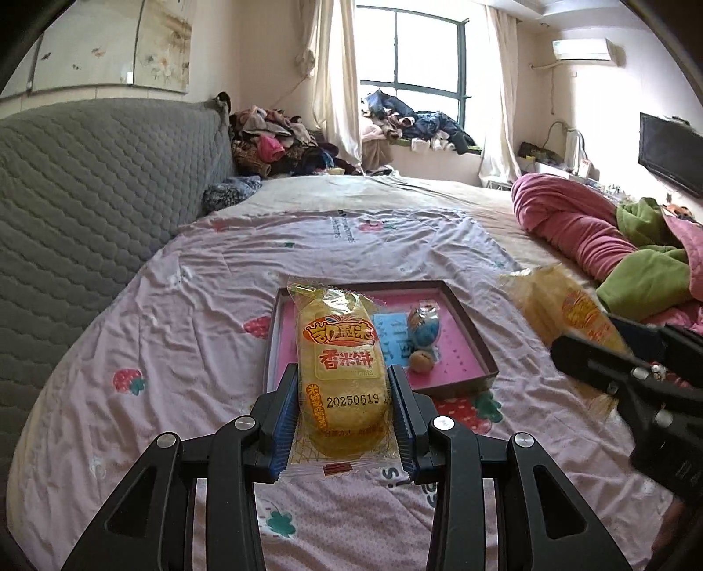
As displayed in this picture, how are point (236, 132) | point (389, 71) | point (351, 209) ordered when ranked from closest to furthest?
point (351, 209) < point (236, 132) < point (389, 71)

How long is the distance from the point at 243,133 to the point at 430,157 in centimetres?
189.4

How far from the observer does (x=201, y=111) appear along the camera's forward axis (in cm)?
105.0

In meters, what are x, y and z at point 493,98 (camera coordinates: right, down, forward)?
(1.524, -2.121, 1.935)

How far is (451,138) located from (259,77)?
203.9 centimetres

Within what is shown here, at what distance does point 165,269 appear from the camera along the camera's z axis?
1.815 ft

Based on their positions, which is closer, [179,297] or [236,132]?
[179,297]

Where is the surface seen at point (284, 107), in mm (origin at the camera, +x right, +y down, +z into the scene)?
(-575, -1778, 1985)

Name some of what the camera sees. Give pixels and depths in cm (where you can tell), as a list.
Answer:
- dark-rimmed pink tray (476, 346): 37.4 cm
- small tan ball (421, 362): 34.1 cm
- pink strawberry-print sheet (175, 351): 36.9 cm
- rolled pink blanket (571, 224): 61.5 cm
- grey quilted headboard (88, 197)
- yellow rice-cake packet (340, 369): 11.0 cm

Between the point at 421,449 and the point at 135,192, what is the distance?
94.9 centimetres

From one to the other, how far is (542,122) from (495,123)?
792 millimetres

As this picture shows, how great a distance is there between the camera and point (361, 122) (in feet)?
7.243

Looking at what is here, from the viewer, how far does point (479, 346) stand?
36.7cm

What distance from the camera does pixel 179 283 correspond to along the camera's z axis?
1.700ft

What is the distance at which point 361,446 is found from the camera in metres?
0.098

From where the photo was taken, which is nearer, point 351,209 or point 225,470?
point 225,470

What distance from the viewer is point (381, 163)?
2.438 meters

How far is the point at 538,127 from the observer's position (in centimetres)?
208.9
